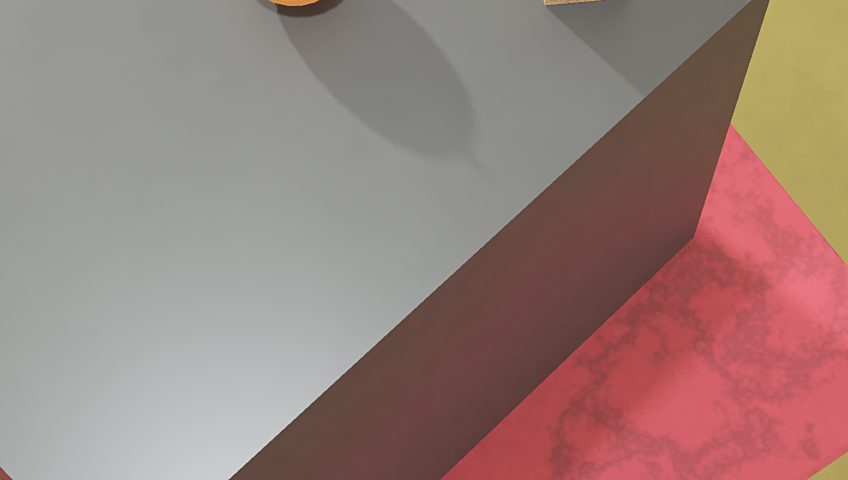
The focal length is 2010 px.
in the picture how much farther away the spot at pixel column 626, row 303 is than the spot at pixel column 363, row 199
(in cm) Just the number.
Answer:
37.1
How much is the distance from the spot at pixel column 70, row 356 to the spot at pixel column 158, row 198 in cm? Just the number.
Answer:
10.0
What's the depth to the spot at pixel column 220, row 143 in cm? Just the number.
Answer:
109.9
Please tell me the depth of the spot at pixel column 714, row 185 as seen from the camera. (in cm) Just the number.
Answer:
149.6
